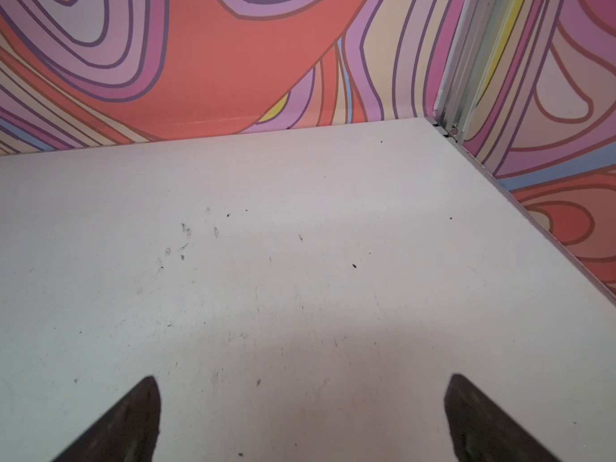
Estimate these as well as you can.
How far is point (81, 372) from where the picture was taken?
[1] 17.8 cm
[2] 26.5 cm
1
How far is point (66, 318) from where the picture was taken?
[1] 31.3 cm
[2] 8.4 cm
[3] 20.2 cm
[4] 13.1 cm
3
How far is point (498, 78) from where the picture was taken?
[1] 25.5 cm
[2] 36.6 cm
2
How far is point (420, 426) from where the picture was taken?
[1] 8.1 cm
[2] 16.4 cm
2
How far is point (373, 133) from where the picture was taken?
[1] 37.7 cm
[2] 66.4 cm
1
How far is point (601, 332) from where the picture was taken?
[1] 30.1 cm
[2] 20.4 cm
2
